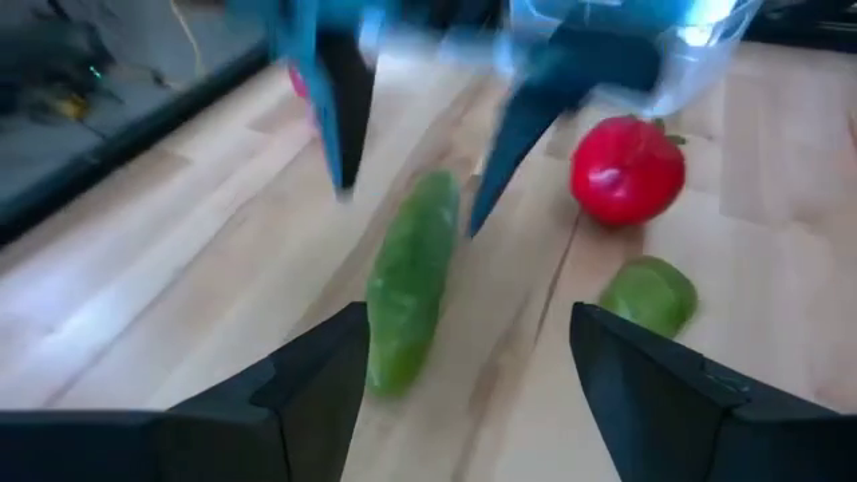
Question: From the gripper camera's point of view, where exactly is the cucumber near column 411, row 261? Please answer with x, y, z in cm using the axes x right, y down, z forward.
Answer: -1.1, 0.8, 23.3

